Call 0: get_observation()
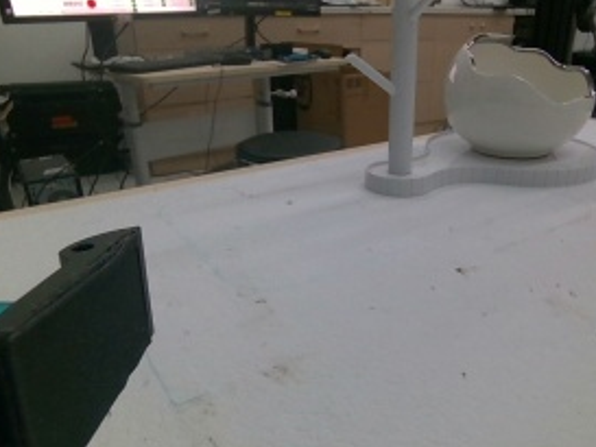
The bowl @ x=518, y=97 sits 15.2 inches from the camera.
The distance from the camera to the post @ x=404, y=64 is 14.2 inches.
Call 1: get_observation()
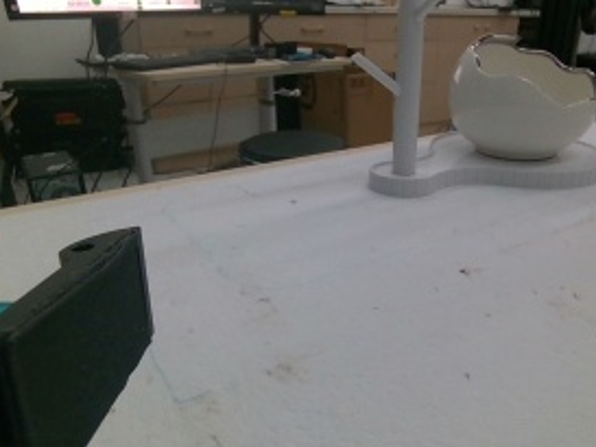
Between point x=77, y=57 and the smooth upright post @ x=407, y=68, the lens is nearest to the smooth upright post @ x=407, y=68.
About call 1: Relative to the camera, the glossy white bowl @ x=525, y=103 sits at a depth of 15.2 inches.
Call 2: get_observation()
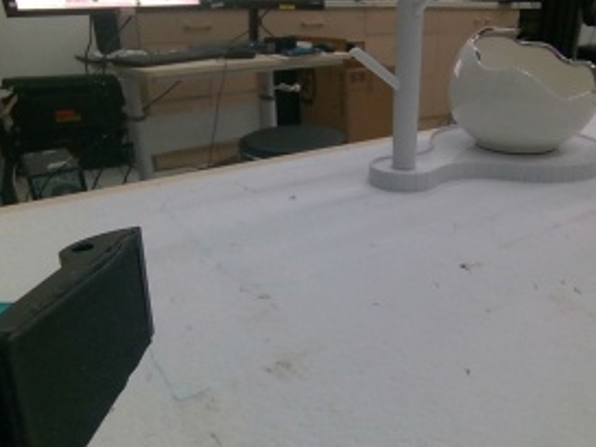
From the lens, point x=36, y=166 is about 62.3 inches away.
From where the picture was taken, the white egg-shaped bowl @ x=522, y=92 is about 15.1 inches away.
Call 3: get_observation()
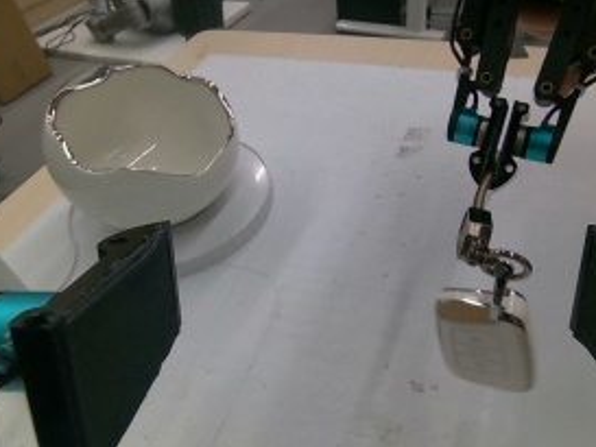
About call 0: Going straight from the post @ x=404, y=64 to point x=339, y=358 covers 9.8 inches.
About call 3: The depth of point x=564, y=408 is 9.9 inches.
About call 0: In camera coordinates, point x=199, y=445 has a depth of 6.6 inches.
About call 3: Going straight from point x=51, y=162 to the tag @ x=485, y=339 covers 11.1 inches.
